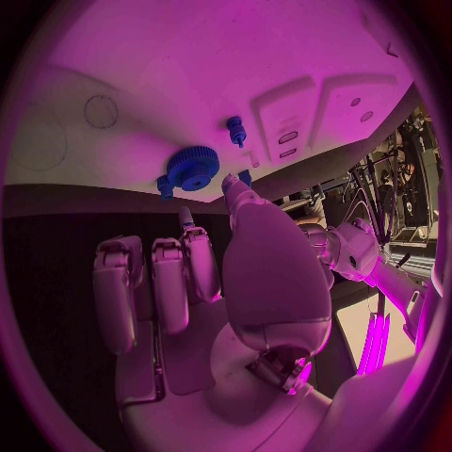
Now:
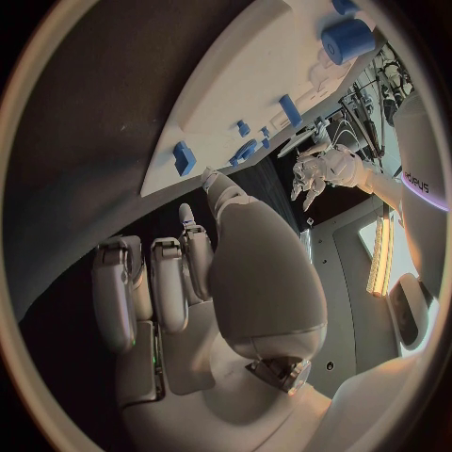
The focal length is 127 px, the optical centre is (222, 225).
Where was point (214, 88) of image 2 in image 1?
out of view
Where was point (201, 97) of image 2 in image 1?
out of view
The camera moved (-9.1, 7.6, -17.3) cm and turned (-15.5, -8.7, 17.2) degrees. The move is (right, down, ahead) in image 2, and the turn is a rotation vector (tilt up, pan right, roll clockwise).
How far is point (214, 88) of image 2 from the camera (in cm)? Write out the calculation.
Match in image 1: out of view, so can't triangulate
Estimated depth ≈ 7.0 cm
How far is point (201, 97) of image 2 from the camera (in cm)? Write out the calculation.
Match in image 1: out of view, so can't triangulate
Estimated depth ≈ 7.4 cm
